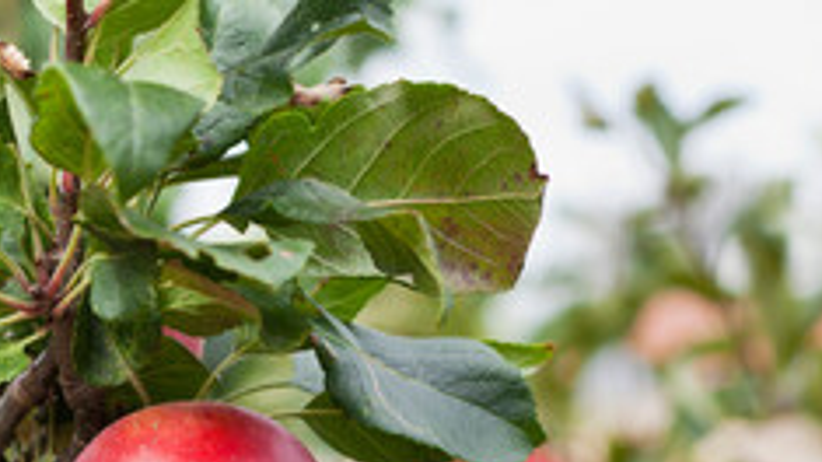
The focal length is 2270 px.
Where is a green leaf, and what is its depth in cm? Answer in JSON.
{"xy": [414, 180], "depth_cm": 57.1}
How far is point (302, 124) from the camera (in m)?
0.55
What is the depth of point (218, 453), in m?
0.55
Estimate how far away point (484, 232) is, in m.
0.59
